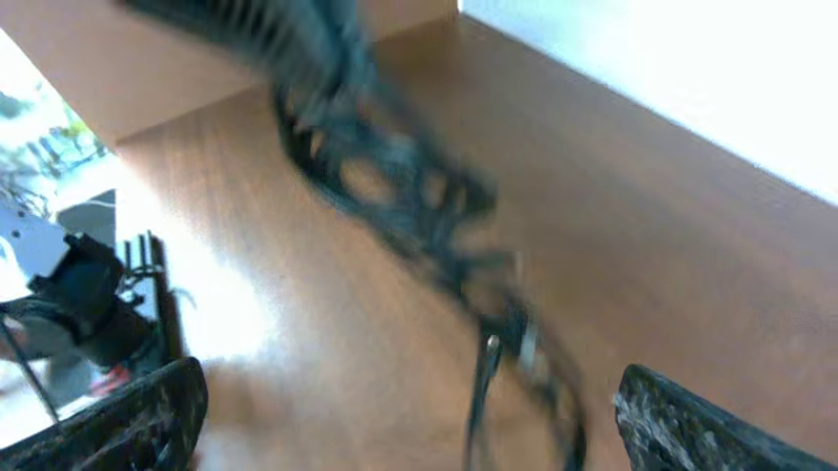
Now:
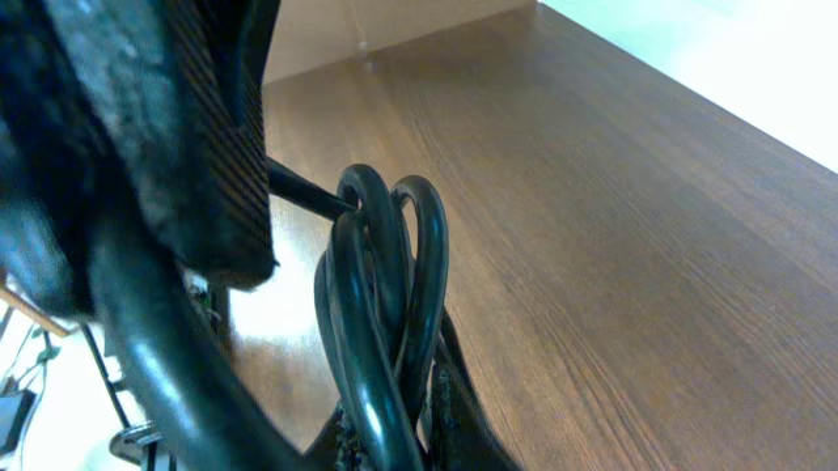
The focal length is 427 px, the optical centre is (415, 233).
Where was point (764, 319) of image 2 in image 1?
[678, 281]
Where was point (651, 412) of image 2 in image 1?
[591, 376]
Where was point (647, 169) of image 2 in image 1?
[570, 159]
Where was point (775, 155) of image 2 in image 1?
[676, 136]
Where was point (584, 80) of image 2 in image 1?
[508, 83]
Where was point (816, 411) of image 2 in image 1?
[723, 353]
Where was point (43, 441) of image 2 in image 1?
out of view
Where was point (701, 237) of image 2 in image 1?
[621, 215]
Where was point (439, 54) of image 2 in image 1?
[371, 68]
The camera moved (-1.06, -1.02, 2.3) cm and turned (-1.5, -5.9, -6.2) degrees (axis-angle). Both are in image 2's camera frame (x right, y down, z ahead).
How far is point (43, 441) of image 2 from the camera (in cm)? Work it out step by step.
Match in image 1: out of view, so can't triangulate
Estimated depth ≈ 42.2 cm
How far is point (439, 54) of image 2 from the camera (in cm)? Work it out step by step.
Match in image 1: (371, 68)
Lens distortion: small
Corrected for the turn = (371, 68) rotated by (1.5, 5.9, 6.2) degrees = (434, 54)
Parallax in x = 434 - 439 = -5 px, too small to triangulate
Estimated depth ≈ 86.6 cm
